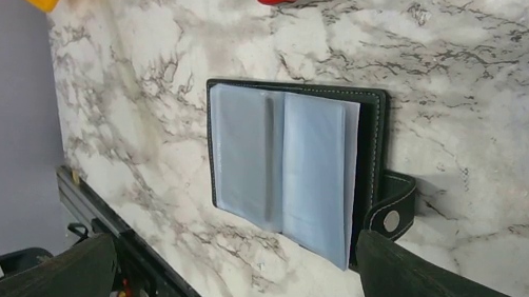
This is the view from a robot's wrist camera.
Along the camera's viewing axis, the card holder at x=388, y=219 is 18.4 cm out.
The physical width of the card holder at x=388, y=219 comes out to 9.9 cm.
